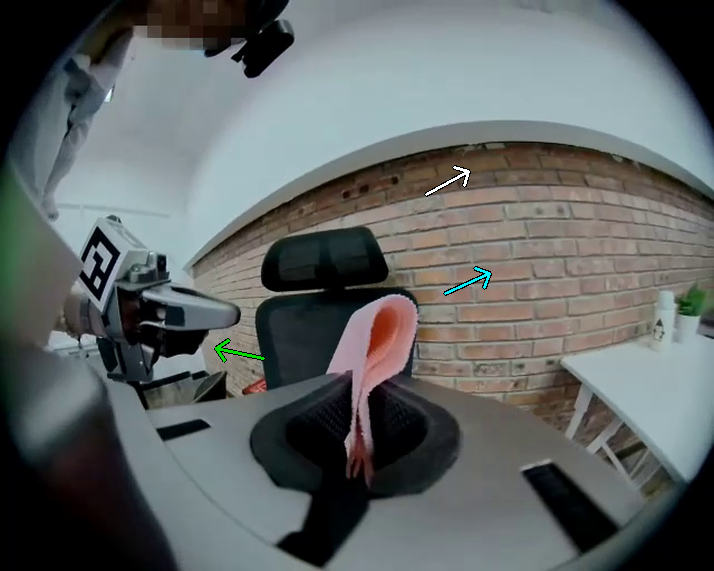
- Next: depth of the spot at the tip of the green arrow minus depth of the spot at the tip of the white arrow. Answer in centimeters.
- about 87.1 centimeters
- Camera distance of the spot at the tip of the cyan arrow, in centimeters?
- about 42.9 centimeters
